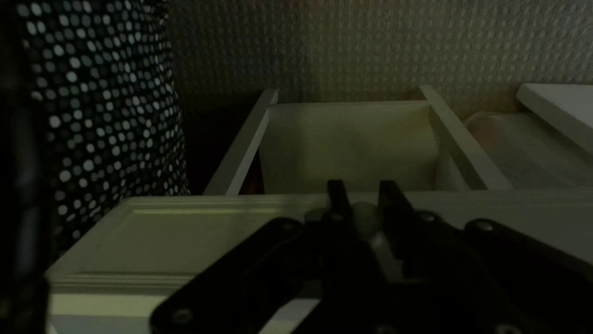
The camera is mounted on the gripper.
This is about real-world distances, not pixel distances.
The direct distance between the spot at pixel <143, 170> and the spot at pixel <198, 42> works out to 23 inches.
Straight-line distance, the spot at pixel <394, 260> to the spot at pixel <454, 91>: 26 inches.
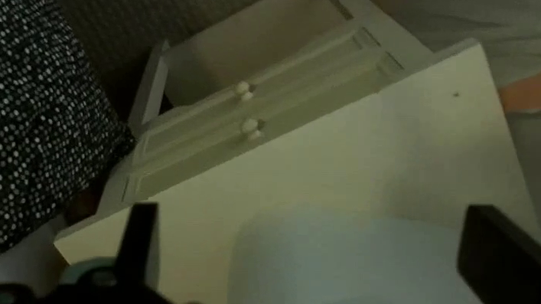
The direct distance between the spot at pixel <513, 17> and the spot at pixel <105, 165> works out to 20 inches.
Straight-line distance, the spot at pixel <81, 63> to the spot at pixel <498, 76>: 19 inches.
